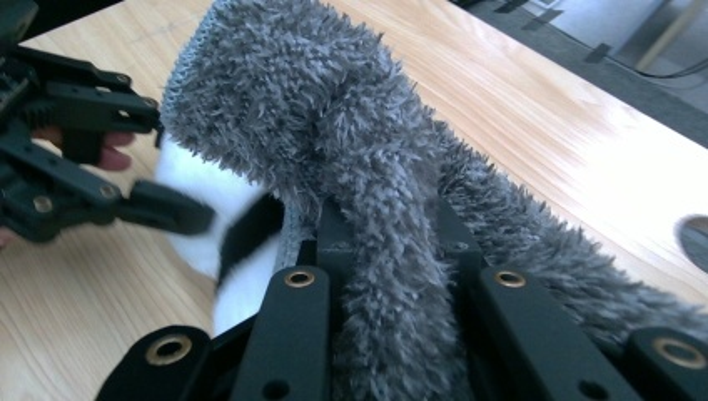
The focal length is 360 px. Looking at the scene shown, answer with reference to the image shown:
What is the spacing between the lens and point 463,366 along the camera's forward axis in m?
0.071

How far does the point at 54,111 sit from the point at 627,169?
0.377 meters

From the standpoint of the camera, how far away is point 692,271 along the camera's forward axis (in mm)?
243

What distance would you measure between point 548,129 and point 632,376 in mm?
288

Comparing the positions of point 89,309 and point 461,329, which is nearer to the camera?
point 461,329

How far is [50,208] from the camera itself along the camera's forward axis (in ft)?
0.483

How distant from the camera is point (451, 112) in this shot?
313 mm

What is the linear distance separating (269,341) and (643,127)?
1.215 feet

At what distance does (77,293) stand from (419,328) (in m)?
0.254

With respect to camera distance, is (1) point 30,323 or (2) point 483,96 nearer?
(1) point 30,323

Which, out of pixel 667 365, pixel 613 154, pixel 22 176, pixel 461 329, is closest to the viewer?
pixel 667 365

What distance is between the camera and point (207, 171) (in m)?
0.178

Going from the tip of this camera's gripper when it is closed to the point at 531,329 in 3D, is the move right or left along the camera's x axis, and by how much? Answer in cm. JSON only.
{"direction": "right", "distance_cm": 2.0}

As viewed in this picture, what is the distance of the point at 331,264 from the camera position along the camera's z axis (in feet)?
0.258

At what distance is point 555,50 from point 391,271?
1541mm

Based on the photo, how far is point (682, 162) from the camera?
0.945ft

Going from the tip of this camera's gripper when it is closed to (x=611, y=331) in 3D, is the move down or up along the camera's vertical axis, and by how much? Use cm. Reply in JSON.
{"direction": "down", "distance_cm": 2.2}

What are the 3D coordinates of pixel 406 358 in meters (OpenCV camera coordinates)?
(0.010, 0.030, 0.068)

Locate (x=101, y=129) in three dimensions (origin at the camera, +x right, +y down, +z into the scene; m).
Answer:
(-0.134, -0.037, 0.191)

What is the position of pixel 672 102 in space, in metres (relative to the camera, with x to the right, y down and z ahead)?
(1.046, -0.319, 1.182)

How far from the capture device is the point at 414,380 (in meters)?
0.067

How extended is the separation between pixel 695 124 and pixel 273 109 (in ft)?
5.007

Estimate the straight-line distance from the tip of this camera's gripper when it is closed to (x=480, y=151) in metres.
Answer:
0.208

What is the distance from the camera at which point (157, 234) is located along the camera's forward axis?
25.4 cm

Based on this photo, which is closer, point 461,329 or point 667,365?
point 667,365

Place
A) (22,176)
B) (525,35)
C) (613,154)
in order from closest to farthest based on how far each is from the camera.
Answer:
(22,176) → (613,154) → (525,35)

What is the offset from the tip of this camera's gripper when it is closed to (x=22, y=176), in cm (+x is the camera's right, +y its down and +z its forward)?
(-14.5, -1.6, 3.6)
